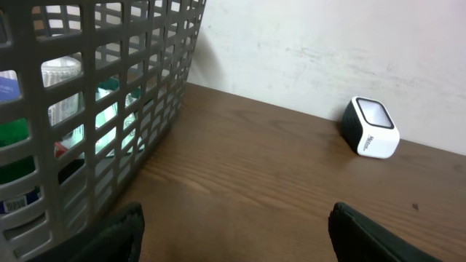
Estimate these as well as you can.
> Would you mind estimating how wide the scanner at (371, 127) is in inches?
5.1
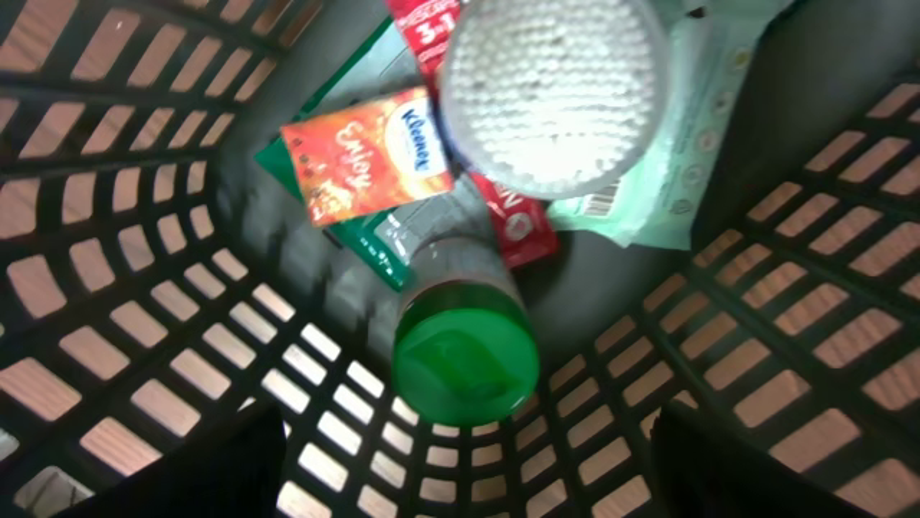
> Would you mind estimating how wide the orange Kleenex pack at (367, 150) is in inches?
2.0
